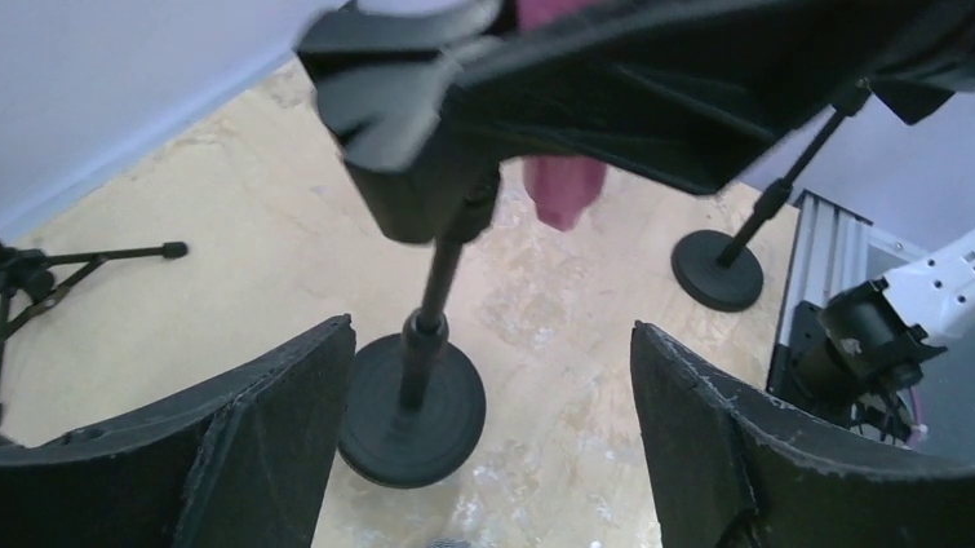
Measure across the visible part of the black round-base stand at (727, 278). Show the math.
Actual size ≈ 10.5 cm
Opposite edges: (678, 243), (756, 299)
Size in pixels = √((756 − 678)² + (299 − 243)²) = 96 px
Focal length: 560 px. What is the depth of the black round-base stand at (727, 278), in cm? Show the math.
Depth = focal length × actual size ÷ size in pixels = 560 × 10.5 ÷ 96 = 61.2 cm
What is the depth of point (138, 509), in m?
0.063
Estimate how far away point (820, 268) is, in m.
0.686
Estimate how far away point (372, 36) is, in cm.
13.6
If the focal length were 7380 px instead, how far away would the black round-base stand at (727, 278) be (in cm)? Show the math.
Depth = focal length × actual size ÷ size in pixels = 7380 × 10.5 ÷ 96 = 807.2 cm
